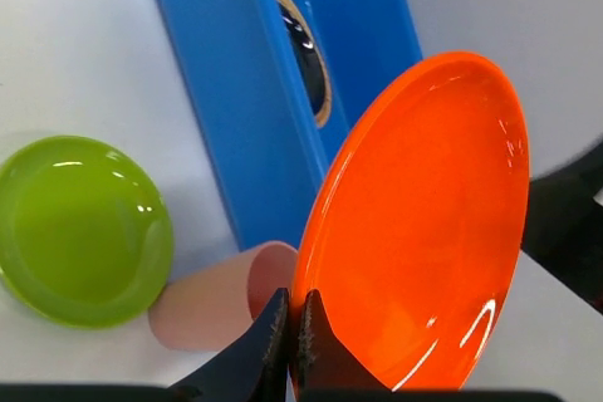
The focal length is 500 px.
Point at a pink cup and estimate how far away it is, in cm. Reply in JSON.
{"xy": [209, 307], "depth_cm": 36.8}
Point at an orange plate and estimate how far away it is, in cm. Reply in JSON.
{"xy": [410, 249], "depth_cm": 20.3}
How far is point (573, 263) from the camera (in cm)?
28.4
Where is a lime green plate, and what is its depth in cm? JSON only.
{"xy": [78, 224], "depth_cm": 37.9}
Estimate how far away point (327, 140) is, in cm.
71.4
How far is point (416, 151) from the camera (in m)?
0.182
